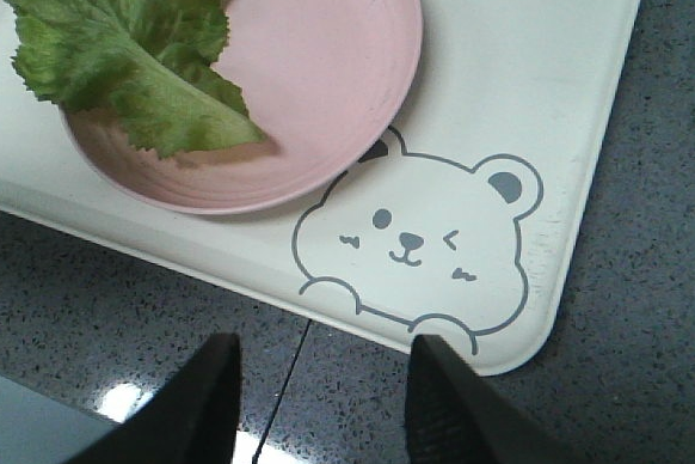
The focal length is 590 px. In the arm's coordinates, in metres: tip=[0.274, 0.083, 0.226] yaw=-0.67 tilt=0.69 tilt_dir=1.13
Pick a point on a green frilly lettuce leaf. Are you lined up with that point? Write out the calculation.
Green frilly lettuce leaf: pixel (124, 36)
Where the gripper would land, going straight down: (379, 395)
Offset right in the picture ≈ -0.129 m
Offset up in the picture ≈ 0.181 m
Picture right, in the arm's axes = (cos(yaw), sin(yaw)) = (cos(-0.67), sin(-0.67)) = (0.784, -0.621)
Picture up, in the arm's axes = (-sin(yaw), cos(yaw)) = (0.621, 0.784)
Move = offset right × picture right + offset up × picture up = -0.129 × (0.784, -0.621) + 0.181 × (0.621, 0.784) = (0.011, 0.222) m
Target = tip + move = (0.274, 0.083) + (0.011, 0.222) = (0.285, 0.305) m
Length of the move = √(0.011² + 0.222²) = 0.222 m
Lined up (within 0.02 m)? 0.222 ≥ 0.02, so no
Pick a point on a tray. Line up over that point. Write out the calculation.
Tray: pixel (444, 236)
Where the gripper would land, going straight down: (379, 395)
Offset right in the picture ≈ 0.032 m
Offset up in the picture ≈ 0.074 m
Picture right, in the arm's axes = (cos(yaw), sin(yaw)) = (cos(-0.67), sin(-0.67)) = (0.784, -0.621)
Picture up, in the arm's axes = (-sin(yaw), cos(yaw)) = (0.621, 0.784)
Move = offset right × picture right + offset up × picture up = 0.032 × (0.784, -0.621) + 0.074 × (0.621, 0.784) = (0.071, 0.038) m
Target = tip + move = (0.274, 0.083) + (0.071, 0.038) = (0.345, 0.121) m
Length of the move = √(0.071² + 0.038²) = 0.081 m
Already lined up (within 0.02 m)? 0.081 ≥ 0.02, so no
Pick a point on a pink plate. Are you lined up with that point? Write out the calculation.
Pink plate: pixel (323, 52)
Where the gripper would land, going straight down: (379, 395)
Offset right in the picture ≈ -0.028 m
Offset up in the picture ≈ 0.182 m
Picture right, in the arm's axes = (cos(yaw), sin(yaw)) = (cos(-0.67), sin(-0.67)) = (0.784, -0.621)
Picture up, in the arm's axes = (-sin(yaw), cos(yaw)) = (0.621, 0.784)
Move = offset right × picture right + offset up × picture up = -0.028 × (0.784, -0.621) + 0.182 × (0.621, 0.784) = (0.091, 0.160) m
Target = tip + move = (0.274, 0.083) + (0.091, 0.160) = (0.365, 0.243) m
Length of the move = √(0.091² + 0.160²) = 0.184 m
Lined up (within 0.02 m)? 0.184 ≥ 0.02, so no
